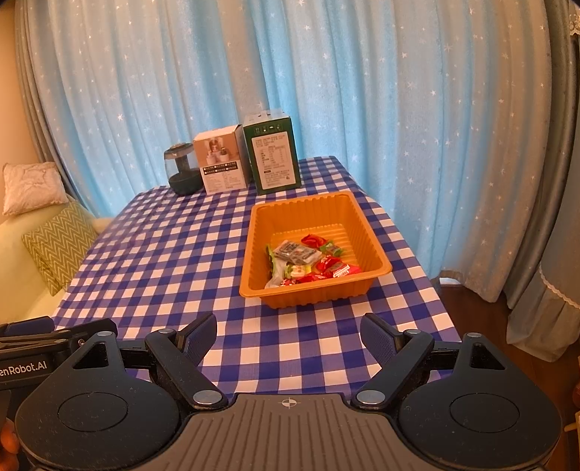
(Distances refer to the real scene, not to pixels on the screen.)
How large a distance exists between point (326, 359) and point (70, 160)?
1773 mm

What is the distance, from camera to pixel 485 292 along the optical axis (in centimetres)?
118.3

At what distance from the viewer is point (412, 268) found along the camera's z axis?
45.6 cm

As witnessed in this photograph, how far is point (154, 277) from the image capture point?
552 mm

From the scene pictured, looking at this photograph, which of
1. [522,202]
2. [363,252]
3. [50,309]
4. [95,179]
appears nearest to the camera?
[363,252]

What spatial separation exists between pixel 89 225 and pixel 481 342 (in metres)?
1.752

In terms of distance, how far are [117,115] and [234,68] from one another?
67.3 centimetres

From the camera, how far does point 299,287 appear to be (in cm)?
37.6

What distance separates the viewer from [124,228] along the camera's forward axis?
0.775m

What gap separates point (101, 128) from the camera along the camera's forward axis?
45.71 inches

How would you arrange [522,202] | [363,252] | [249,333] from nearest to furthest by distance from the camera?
[249,333]
[363,252]
[522,202]

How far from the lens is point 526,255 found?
96.2 cm

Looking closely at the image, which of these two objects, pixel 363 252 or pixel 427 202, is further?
pixel 427 202

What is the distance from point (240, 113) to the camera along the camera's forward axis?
3.079 feet

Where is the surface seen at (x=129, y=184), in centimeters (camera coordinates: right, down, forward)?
(-87.0, -28.6, 132.7)

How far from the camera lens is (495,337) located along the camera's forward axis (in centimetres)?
102.3

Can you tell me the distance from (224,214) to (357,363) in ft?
1.714

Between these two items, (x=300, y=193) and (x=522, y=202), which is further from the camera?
(x=522, y=202)

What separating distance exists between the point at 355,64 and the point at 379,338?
3.381 feet

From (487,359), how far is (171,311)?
0.491 meters

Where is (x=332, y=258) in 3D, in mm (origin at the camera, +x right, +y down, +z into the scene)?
(73, 39, 484)

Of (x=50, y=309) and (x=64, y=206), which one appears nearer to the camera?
(x=50, y=309)

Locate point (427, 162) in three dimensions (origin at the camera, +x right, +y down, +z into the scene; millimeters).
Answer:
(523, -285, 948)
